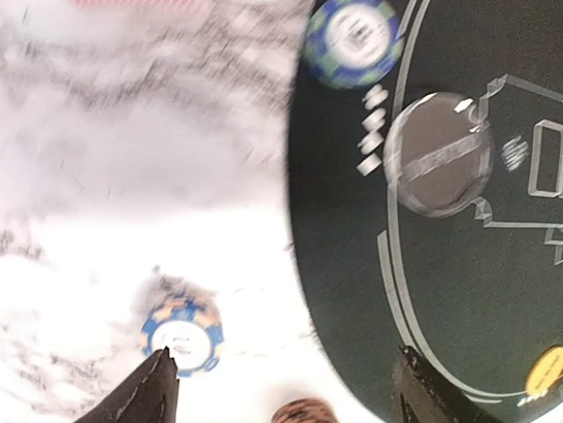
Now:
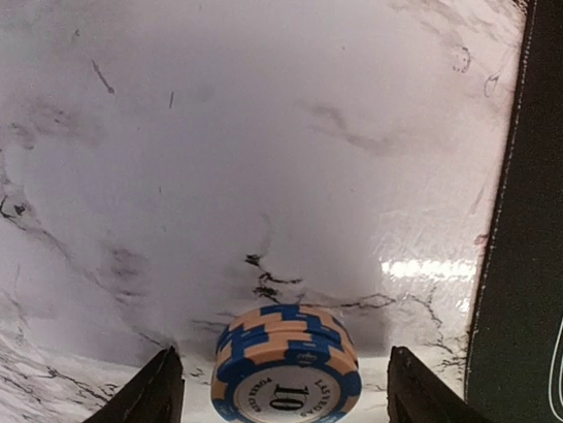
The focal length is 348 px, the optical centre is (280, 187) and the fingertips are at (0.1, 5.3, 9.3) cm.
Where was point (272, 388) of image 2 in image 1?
[171, 338]
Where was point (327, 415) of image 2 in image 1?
[208, 359]
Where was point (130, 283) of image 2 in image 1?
[100, 289]
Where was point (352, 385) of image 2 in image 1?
[217, 336]
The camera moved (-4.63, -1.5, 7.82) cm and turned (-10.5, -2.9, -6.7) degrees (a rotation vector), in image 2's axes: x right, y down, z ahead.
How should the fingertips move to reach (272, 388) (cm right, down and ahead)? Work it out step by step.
In image 1: (171, 338)
Lens distortion: noticeable, but triangulation still works here
Corrected for the turn = (171, 338) rotated by (10.5, 2.9, 6.7) degrees = (183, 254)
Parallax in y = 254 - 388 = -134 px
Pixels from centre = 254 - 187 = 67 px
Depth = (focal length * move down - pixels from centre * move ahead) / parallax = (348 * (-1.5) - 67 * 7.82) / (-134) = (-522 - 523.94) / (-134) = -1045.94 / (-134) = 7.8 cm
Right of the camera: about -0.2 cm
Down from the camera: about 5.1 cm
From the fingertips = (right, down, depth) - fingertips = (-0.2, 5.1, 7.8) - (0.1, 5.3, 9.3) = (-0.3, -0.2, -1.5) cm
Between the fingers? yes
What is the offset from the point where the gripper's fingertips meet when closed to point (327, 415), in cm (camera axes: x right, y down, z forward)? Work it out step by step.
In image 1: (208, 359)
Lens distortion: too large to triangulate
Depth: about 8.3 cm
Right of the camera: about 1.3 cm
Down from the camera: about 6.4 cm
From the fingertips = (right, down, depth) - fingertips = (1.3, 6.4, 8.3) - (0.1, 5.3, 9.3) = (1.2, 1.1, -1.0) cm
Between the fingers? yes
